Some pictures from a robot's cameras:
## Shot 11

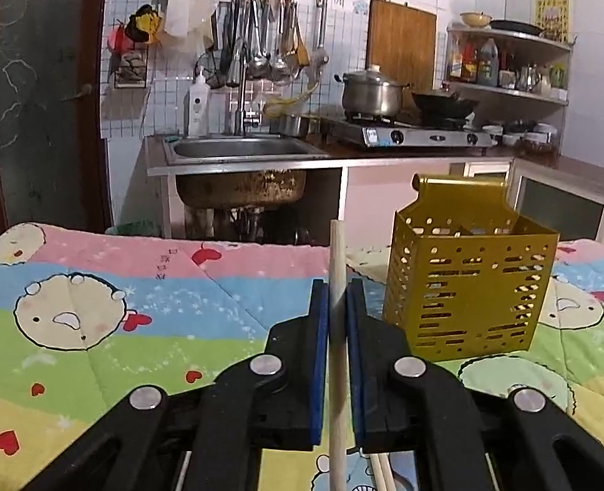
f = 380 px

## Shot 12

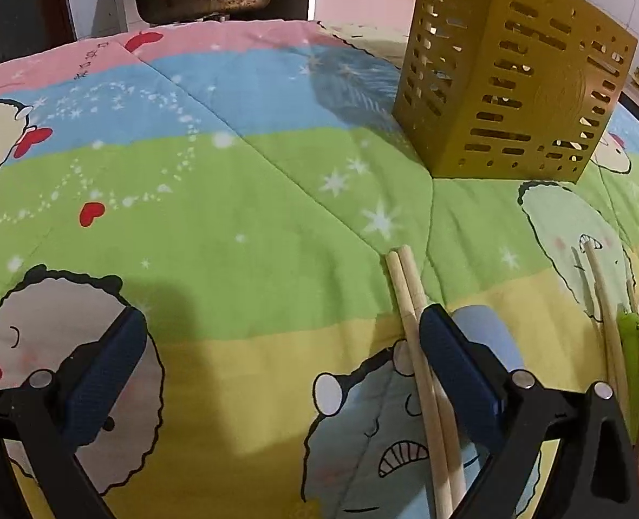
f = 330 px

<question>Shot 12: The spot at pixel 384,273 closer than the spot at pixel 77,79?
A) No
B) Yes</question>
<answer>B)</answer>
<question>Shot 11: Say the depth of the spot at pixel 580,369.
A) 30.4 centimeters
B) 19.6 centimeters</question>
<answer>A)</answer>
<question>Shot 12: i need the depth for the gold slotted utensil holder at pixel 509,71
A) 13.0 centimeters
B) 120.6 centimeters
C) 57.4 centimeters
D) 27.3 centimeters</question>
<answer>A)</answer>
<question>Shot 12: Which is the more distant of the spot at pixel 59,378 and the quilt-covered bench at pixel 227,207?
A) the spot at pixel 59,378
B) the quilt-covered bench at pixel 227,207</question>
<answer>B)</answer>
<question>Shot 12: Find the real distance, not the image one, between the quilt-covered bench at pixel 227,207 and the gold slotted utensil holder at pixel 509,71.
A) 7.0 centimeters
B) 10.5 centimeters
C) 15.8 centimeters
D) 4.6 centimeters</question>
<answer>C)</answer>
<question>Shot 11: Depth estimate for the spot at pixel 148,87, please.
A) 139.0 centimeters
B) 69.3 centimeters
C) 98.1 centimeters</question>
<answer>A)</answer>
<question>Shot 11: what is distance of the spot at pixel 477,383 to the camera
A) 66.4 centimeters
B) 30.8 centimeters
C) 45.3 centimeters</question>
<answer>B)</answer>
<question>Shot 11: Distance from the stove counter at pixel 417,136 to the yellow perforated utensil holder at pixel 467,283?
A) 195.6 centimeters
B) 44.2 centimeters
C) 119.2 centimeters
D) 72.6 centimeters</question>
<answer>C)</answer>
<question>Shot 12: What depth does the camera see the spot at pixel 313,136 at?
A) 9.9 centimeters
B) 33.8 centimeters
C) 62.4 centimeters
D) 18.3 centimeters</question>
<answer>D)</answer>
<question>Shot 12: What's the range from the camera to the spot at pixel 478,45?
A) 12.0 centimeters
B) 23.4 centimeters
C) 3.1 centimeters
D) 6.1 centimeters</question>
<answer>A)</answer>
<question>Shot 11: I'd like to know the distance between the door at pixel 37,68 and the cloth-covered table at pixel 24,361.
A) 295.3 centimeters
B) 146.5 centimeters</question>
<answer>B)</answer>
